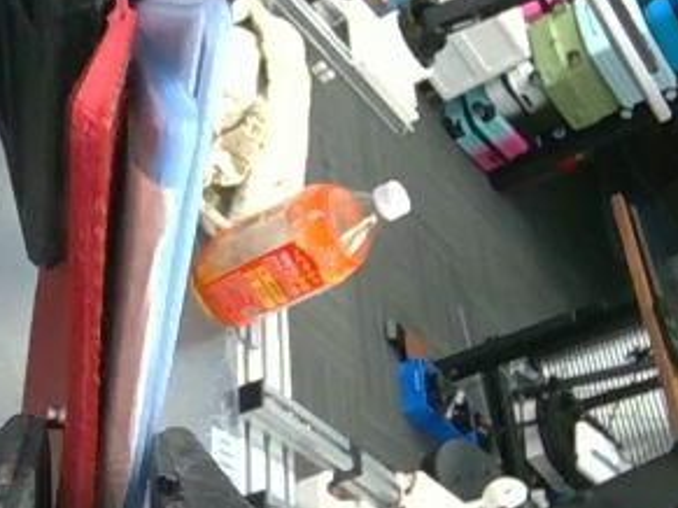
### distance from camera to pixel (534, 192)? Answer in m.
Its depth is about 5.81 meters.

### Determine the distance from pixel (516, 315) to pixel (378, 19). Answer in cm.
About 349 centimeters, straight-line.

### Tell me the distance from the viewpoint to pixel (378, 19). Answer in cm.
Its depth is about 163 centimeters.

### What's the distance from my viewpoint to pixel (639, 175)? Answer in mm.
5600 millimeters or so.

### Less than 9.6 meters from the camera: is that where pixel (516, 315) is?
yes

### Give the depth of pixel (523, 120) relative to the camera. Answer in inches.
Maybe 205 inches.

